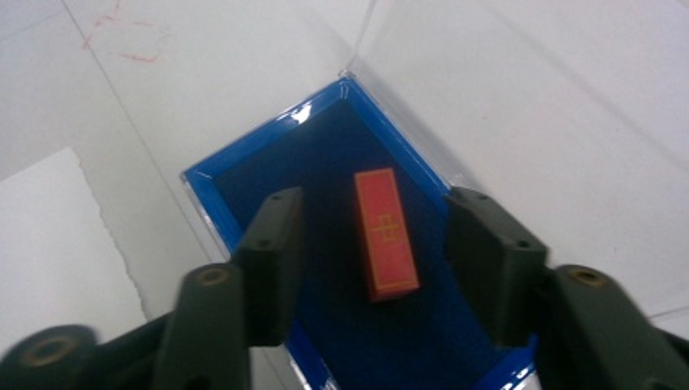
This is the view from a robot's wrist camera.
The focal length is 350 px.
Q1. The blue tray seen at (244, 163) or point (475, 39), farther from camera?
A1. point (475, 39)

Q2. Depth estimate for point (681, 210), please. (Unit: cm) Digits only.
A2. 14.9

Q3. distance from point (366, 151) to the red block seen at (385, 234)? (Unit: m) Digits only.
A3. 0.055

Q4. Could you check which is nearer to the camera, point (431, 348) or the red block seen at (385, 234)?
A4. red block seen at (385, 234)

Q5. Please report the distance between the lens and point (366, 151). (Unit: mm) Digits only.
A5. 145

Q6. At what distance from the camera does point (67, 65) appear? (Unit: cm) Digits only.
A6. 18.4

